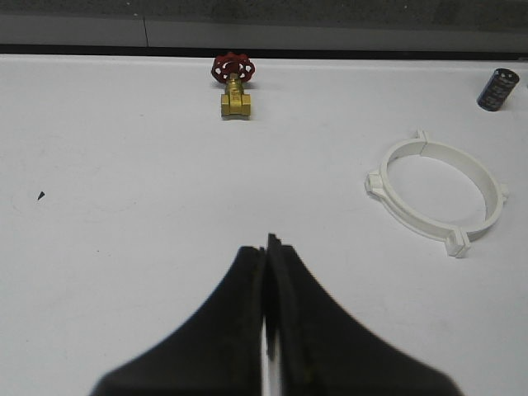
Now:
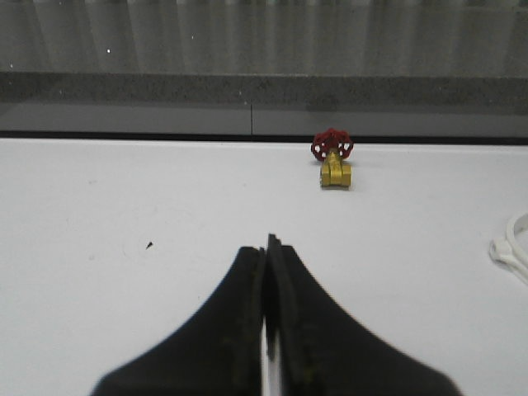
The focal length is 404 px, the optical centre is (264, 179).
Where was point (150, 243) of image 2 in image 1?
[42, 193]
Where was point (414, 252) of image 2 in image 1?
[302, 187]
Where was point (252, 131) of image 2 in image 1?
[146, 43]
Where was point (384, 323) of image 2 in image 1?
hidden
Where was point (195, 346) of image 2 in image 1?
on the gripper
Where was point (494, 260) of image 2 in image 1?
[368, 191]
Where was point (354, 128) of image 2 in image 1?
[255, 42]
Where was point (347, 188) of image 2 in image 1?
[247, 117]
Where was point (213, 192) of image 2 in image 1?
[107, 126]
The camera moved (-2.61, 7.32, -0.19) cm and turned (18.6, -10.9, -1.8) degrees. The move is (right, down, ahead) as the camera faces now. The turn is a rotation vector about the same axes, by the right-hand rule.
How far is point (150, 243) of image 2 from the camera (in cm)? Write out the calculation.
Match in image 1: (42, 193)
Lens distortion: small
Without the rotation = (42, 193) rotated by (-18.6, 10.9, 1.8) degrees = (122, 318)
Parallax in y = 318 − 243 = 75 px
Pixels from centre = 318 − 179 = 139 px
Depth = (focal length × move down − pixels from centre × move ahead) / parallax = (404 × 7.32 − 139 × (-0.19)) / 75 = (2957.28 − (-26.41)) / 75 = 2983.69 / 75 = 39.8 cm
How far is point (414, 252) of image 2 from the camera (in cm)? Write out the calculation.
Match in image 1: (302, 187)
Lens distortion: small
Without the rotation = (302, 187) rotated by (-18.6, 10.9, 1.8) degrees = (385, 330)
Parallax in y = 330 − 252 = 78 px
Pixels from centre = 330 − 179 = 151 px
Depth = (focal length × move down − pixels from centre × move ahead) / parallax = (404 × 7.32 − 151 × (-0.19)) / 78 = (2957.28 − (-28.69)) / 78 = 2985.97 / 78 = 38.3 cm
